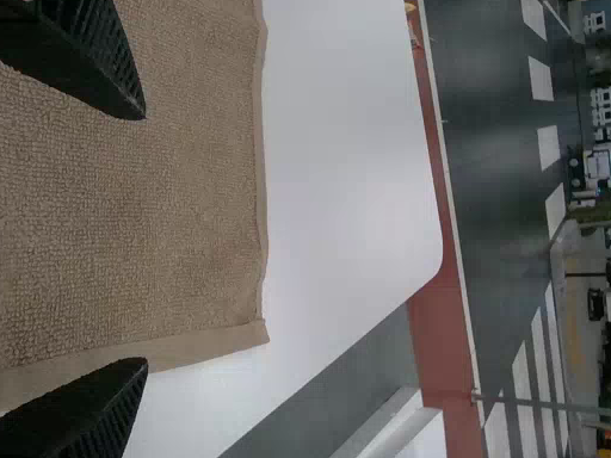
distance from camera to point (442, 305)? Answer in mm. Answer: About 2757 mm from the camera.
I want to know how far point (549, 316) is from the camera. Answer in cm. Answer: I'd say 555.9 cm.
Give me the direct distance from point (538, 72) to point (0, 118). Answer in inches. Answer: My estimate is 287.6 in.
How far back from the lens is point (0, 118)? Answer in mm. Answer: Roughly 187 mm from the viewpoint.
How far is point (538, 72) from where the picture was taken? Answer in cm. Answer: 632.1 cm or so.
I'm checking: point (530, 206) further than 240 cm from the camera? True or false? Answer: True.
